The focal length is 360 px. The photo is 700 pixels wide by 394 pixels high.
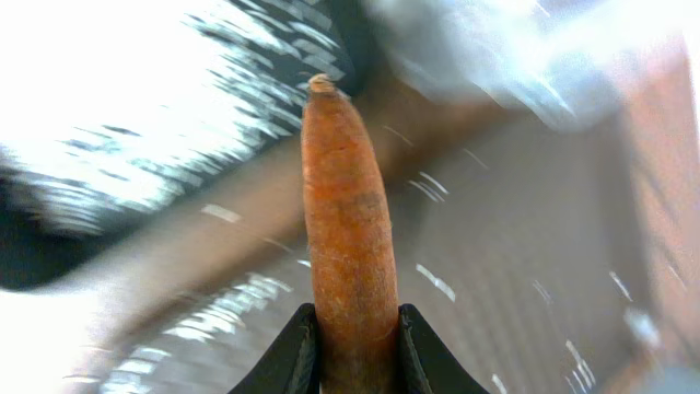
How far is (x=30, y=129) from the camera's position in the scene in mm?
152

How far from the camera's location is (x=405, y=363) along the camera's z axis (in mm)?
65

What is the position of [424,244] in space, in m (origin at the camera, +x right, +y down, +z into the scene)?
(0.048, 0.031, 0.240)

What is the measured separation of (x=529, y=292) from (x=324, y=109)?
0.267m

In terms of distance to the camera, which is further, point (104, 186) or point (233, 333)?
point (233, 333)

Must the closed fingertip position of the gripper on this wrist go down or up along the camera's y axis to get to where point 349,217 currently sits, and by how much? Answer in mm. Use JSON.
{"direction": "up", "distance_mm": 29}

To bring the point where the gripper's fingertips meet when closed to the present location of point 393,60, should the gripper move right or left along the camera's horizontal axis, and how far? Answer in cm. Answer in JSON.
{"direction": "right", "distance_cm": 2.4}

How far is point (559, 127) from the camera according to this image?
26.4cm

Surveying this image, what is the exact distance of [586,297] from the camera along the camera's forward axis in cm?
31.5

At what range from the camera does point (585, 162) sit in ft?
0.923

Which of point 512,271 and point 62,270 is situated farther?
point 512,271

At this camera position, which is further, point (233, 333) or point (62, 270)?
point (233, 333)

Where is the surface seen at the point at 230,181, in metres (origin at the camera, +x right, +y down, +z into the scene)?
(-0.065, -0.009, 0.187)

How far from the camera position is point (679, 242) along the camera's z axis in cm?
35.6

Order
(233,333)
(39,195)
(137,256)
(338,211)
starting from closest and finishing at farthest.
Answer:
(338,211)
(39,195)
(137,256)
(233,333)

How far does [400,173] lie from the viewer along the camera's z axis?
0.221m

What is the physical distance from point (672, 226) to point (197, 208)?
0.427 metres

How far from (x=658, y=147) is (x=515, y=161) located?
168 mm

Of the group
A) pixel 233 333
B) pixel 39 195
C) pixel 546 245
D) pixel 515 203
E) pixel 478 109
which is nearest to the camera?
pixel 39 195

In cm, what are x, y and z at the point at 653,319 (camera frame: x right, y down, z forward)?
(31.1, 12.5, 36.4)

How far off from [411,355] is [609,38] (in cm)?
31.0

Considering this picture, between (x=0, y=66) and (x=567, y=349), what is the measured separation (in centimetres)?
42.7

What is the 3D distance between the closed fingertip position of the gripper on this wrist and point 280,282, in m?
0.120

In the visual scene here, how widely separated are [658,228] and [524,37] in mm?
247

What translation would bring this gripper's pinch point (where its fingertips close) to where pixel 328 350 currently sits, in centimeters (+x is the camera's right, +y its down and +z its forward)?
(-0.5, 0.2, -1.3)

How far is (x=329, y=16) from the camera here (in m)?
0.188

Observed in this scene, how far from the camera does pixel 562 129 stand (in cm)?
26.6
